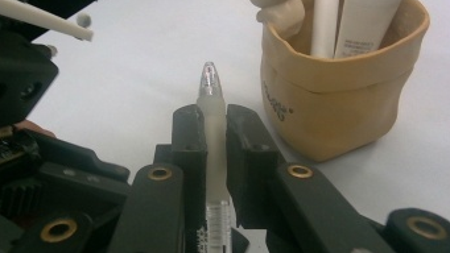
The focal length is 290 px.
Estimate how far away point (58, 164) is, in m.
0.132
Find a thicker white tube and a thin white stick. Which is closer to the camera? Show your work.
Thicker white tube: pixel (367, 8), depth ≈ 13.2 cm
Thin white stick: pixel (325, 13), depth ≈ 15.4 cm
Depths: 13.2 < 15.4
Closer to the camera: thicker white tube
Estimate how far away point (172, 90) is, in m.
0.261
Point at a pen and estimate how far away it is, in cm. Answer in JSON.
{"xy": [214, 146], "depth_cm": 9.0}
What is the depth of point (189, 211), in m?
0.077
